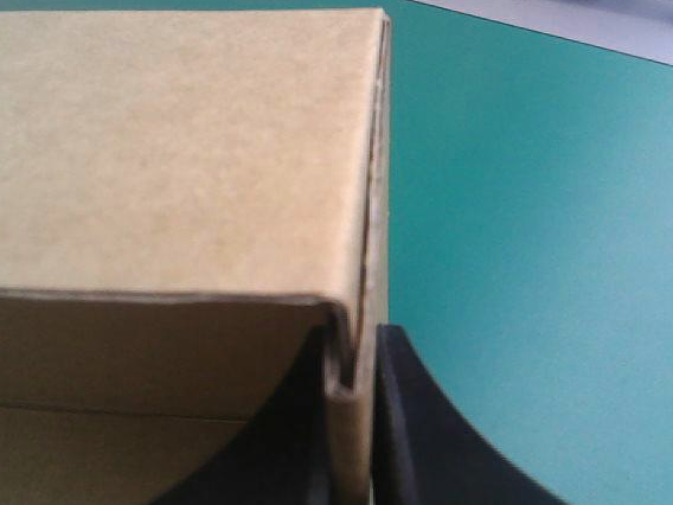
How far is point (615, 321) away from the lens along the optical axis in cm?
25.7

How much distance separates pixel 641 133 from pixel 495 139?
78 mm

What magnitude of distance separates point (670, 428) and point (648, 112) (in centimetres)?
18.5

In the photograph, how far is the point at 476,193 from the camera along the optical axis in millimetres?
312

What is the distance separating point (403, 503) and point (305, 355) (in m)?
0.043

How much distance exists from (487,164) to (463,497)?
0.277 m

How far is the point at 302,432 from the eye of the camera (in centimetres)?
8.2

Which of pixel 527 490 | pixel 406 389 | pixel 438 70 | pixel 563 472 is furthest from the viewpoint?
pixel 438 70

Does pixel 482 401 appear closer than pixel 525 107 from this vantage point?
Yes

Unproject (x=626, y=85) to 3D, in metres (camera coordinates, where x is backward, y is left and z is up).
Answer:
(-0.345, -0.174, 0.100)

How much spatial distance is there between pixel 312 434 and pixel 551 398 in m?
0.188

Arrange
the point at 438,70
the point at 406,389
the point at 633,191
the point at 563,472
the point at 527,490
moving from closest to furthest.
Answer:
the point at 527,490 → the point at 406,389 → the point at 563,472 → the point at 633,191 → the point at 438,70

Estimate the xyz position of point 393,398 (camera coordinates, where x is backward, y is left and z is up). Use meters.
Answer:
(-0.091, -0.009, -0.022)

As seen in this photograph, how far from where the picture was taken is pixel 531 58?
14.71 inches

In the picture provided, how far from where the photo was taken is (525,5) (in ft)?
5.280

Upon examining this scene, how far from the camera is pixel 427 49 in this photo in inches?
15.90

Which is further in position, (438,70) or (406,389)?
(438,70)

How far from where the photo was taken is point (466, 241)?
29.4 centimetres

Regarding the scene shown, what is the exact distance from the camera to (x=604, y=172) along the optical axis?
305 millimetres

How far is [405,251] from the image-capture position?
297mm

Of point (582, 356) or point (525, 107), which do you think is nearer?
point (582, 356)

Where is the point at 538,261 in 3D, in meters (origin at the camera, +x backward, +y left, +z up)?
(-0.280, -0.097, -0.004)
